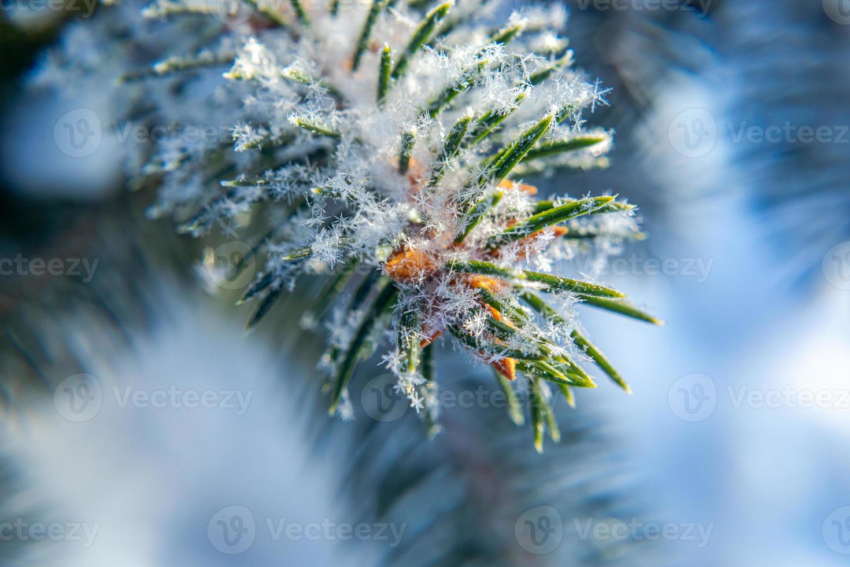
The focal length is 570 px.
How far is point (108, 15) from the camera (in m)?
0.085
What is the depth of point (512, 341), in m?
0.056
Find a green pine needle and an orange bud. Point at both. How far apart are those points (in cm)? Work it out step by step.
Green pine needle: pixel (548, 220), depth ≈ 5.7 cm
Orange bud: pixel (410, 264), depth ≈ 5.8 cm
Offset in the image plane ≈ 1.5 cm
Depth offset = 5.8 - 5.7 = 0.1 cm
Straight-line distance = sqrt(offset in the image plane^2 + depth offset^2) = sqrt(1.5^2 + 0.1^2) = 1.5 cm
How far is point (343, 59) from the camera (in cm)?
7.1
